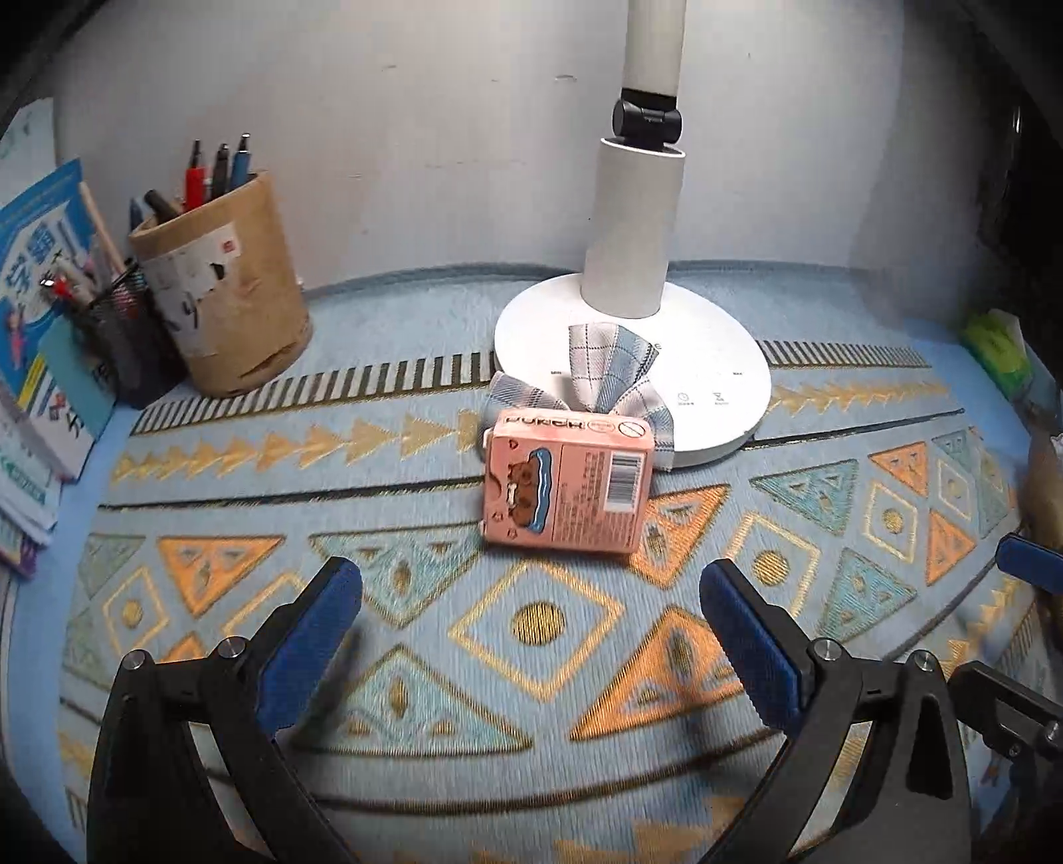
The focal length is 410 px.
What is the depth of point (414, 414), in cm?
20.0
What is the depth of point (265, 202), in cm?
16.0
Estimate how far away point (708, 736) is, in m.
0.105
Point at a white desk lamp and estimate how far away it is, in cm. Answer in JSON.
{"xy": [710, 373], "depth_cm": 19.8}
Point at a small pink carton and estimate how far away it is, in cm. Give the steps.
Location: (566, 481)
Opposite edges: (485, 474), (649, 486)
Apparent size = sqrt((649 - 485)**2 + (486 - 474)**2) = 164 px
Physical size ~ 5.6 cm
Depth = focal length * physical size / apparent size = 410 * 5.6 / 164 = 14.0 cm
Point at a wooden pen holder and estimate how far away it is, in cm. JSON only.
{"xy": [216, 265], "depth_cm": 15.1}
